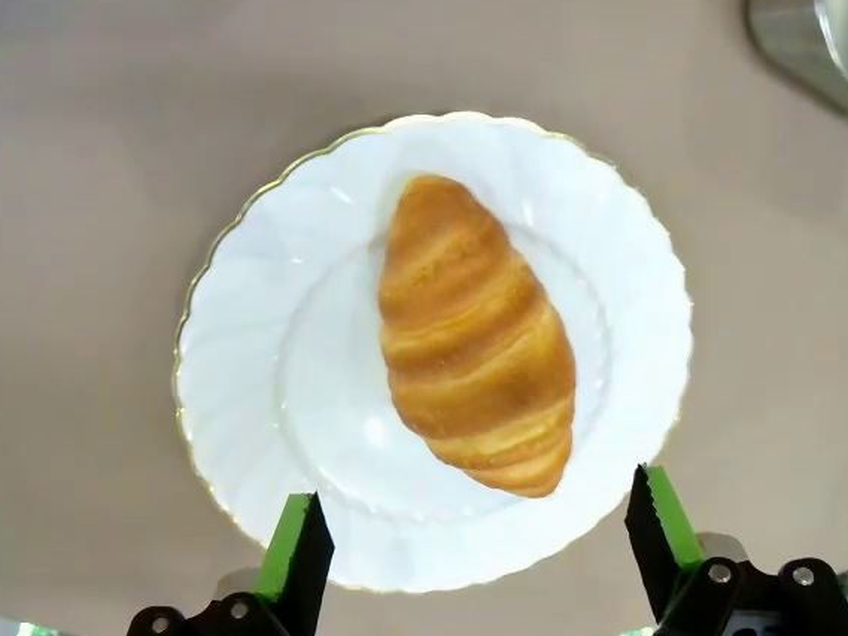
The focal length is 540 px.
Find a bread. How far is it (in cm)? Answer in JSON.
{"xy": [474, 337], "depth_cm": 17.4}
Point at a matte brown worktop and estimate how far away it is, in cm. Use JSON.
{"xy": [73, 127], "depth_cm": 15.6}
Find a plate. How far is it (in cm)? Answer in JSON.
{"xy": [254, 382], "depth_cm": 20.1}
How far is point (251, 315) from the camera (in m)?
0.19
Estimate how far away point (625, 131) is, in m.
0.20
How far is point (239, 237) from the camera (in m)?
0.17
